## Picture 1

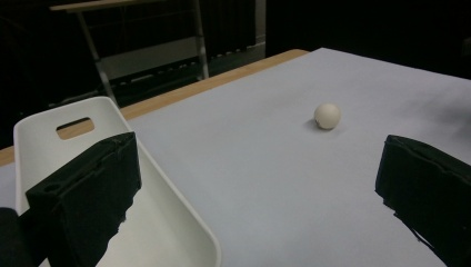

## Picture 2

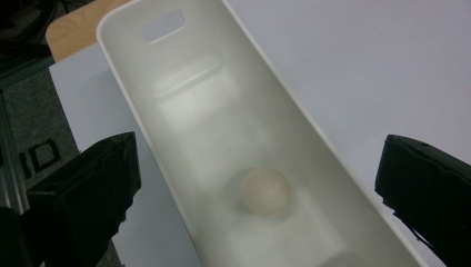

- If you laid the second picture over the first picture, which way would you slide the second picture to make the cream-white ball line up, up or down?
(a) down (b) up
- (b)
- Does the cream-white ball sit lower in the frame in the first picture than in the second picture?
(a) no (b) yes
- (a)
